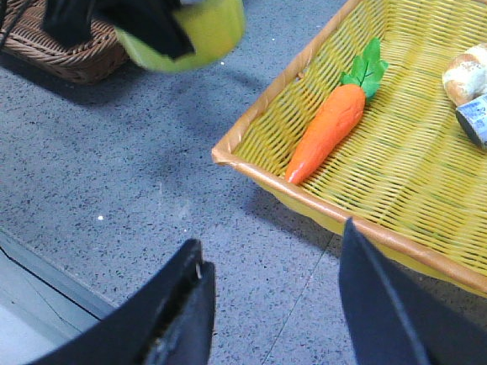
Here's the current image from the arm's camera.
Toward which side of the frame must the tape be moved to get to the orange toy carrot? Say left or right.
right
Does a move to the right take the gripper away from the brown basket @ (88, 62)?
Yep
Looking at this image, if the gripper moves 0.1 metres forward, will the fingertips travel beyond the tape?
Nope
